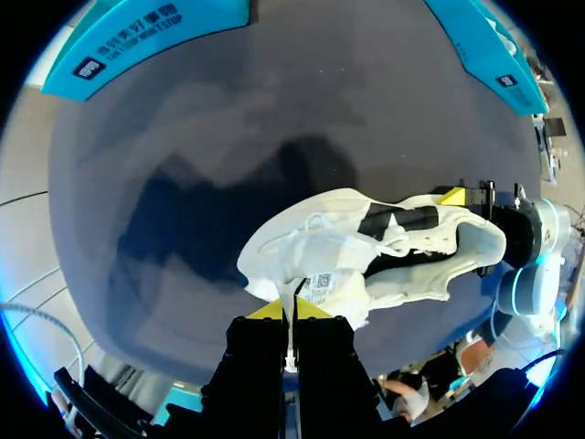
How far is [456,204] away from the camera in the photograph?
166mm

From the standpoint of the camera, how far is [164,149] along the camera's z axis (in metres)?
0.189

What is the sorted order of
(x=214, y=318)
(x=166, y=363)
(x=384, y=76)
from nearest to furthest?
1. (x=384, y=76)
2. (x=214, y=318)
3. (x=166, y=363)

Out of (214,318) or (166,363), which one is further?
(166,363)

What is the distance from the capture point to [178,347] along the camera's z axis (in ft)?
0.830

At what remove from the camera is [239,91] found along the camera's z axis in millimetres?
180

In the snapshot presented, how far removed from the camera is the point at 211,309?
0.772ft

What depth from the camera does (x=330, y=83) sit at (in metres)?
0.181

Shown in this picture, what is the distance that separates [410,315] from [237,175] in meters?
0.341

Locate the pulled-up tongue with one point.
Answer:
[322,286]

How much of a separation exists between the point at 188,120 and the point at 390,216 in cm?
24.2

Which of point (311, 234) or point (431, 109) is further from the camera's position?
point (431, 109)

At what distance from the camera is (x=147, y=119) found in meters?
0.177

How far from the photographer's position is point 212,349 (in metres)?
0.253

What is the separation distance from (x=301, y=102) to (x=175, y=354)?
0.457m

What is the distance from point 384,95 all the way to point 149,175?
316 millimetres

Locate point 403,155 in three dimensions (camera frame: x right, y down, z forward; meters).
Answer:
(0.141, -0.086, 0.202)

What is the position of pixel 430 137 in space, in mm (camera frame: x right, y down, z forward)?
(192, -119, 196)
